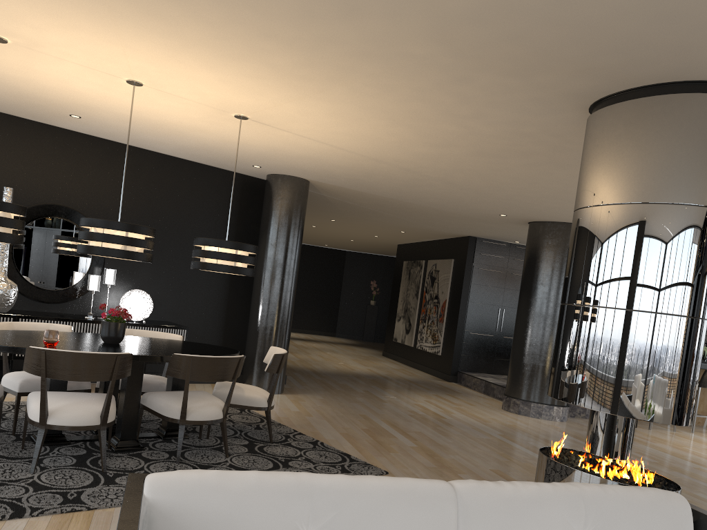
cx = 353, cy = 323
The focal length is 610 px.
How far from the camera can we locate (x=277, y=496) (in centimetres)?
178

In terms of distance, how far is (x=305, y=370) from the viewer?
10304mm

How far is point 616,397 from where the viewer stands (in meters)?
3.40

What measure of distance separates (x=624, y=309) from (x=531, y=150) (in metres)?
2.08

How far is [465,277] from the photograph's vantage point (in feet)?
36.9

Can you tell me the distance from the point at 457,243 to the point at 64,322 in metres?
7.54

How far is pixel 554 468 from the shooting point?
12.1ft

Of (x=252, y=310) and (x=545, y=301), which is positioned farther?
(x=545, y=301)

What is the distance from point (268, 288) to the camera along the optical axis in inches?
298

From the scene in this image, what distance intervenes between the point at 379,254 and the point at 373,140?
13.8 metres

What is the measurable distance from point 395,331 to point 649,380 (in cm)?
1090

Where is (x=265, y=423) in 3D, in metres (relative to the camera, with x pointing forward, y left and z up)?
(5.97, 0.86, -0.98)

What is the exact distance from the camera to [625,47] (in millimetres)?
2974

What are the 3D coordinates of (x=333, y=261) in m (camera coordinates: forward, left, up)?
(18.97, 0.63, 1.94)

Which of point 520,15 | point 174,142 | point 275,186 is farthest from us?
point 275,186

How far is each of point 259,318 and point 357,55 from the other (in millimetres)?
4530

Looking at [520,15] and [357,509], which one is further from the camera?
[520,15]

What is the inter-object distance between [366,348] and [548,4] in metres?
14.0

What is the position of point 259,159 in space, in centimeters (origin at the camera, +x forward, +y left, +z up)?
(677, 104, 183)

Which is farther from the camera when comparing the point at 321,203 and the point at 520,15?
the point at 321,203

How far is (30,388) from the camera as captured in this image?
4.55 meters

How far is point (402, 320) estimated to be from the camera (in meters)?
13.8

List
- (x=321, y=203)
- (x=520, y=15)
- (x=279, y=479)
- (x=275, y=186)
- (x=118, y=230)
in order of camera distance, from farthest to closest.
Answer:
(x=321, y=203), (x=275, y=186), (x=118, y=230), (x=520, y=15), (x=279, y=479)
